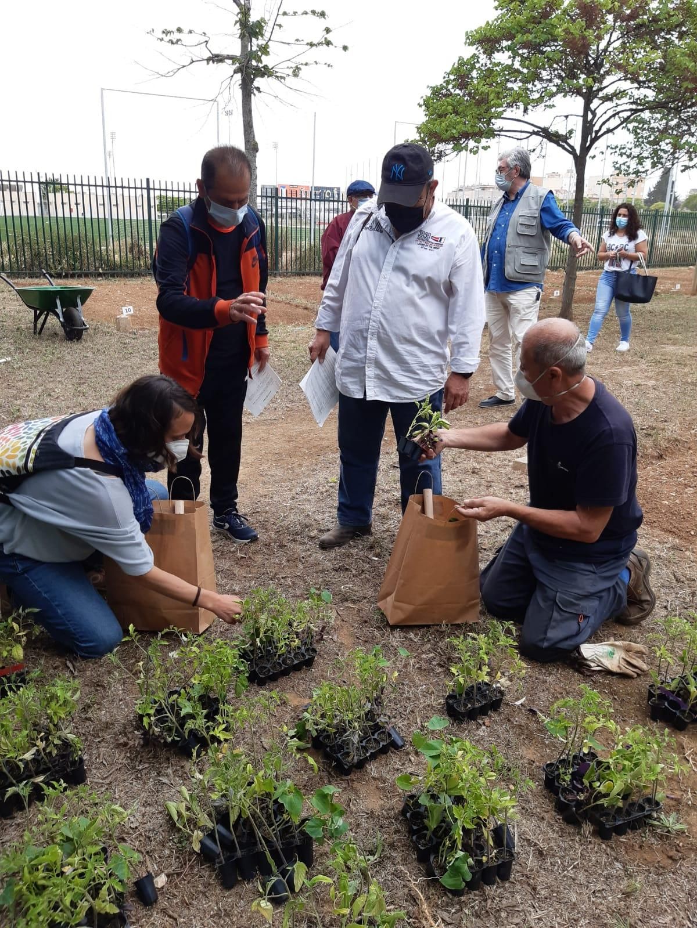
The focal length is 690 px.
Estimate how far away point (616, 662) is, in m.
2.66
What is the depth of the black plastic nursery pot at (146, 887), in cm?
170.7
